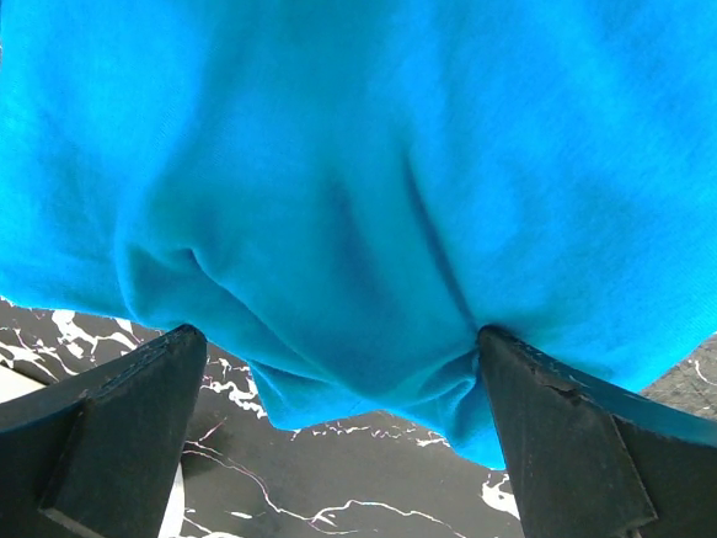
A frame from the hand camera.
1. How far into the scene is the spot at pixel <638, 318>, counting from the camera? Round it.
~11 centimeters
2. What's the z-distance of the spot at pixel <518, 147> from the camera? Round it.
~11 centimeters
3. What distance is the spot at pixel <571, 383> from the camera at? Round it.
~10 centimeters
4. does the spot at pixel <267, 120> exceed 6 centimeters in distance from the camera
Return a boolean.
true
